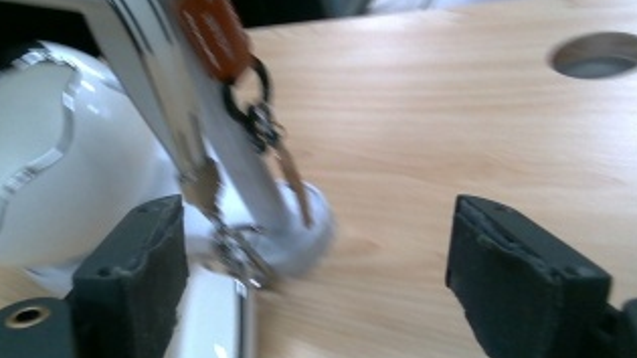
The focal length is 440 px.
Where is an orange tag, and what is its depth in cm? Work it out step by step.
Location: (209, 21)
Edges: (188, 40), (235, 16)
Size in the image = √((235 - 188)² + (40 - 16)²) = 53 px
Real size ≈ 1.9 cm
Depth = focal length · real size / size in the image = 440 · 1.9 / 53 = 15.8 cm
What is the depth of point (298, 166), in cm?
28.3
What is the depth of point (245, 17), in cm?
142.0
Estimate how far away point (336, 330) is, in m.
0.194
